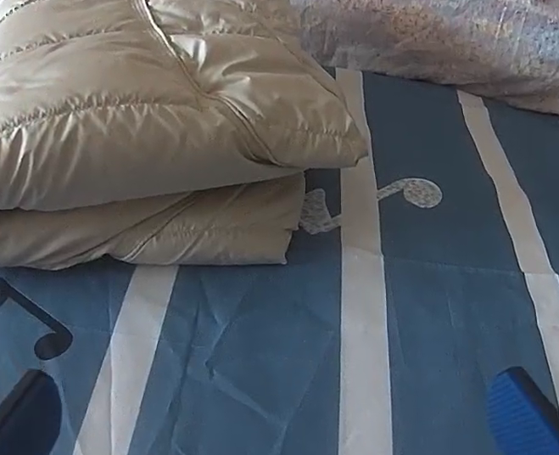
(1) If I drew a straight line from the surface at (x=263, y=308) to the surface at (x=257, y=30), how long would it be? Reply in plain English.
Solution: Around 19.1 cm.
(2) Of the two, the surface at (x=263, y=308) and the surface at (x=436, y=197), which is closest to the camera? Reply in plain English.
Solution: the surface at (x=263, y=308)
(3) distance camera the surface at (x=289, y=377)
Reply in plain English.
Solution: Close to 27.4 cm.
(4) What's the camera depth reading for the surface at (x=72, y=159)? Reply in plain English.
Solution: The depth is 26.2 cm.
(5) Which is further off, the surface at (x=237, y=337) or the surface at (x=257, y=30)? Reply in plain English.
Solution: That's the surface at (x=257, y=30).
(6) How far is the surface at (x=517, y=339) from me, looking through this camera? Reply in plain English.
Solution: That's 29.6 cm.
(7) Estimate the real-world distance between the surface at (x=517, y=339) and the surface at (x=237, y=337). Reply in plain English.
Solution: Roughly 17.2 cm.
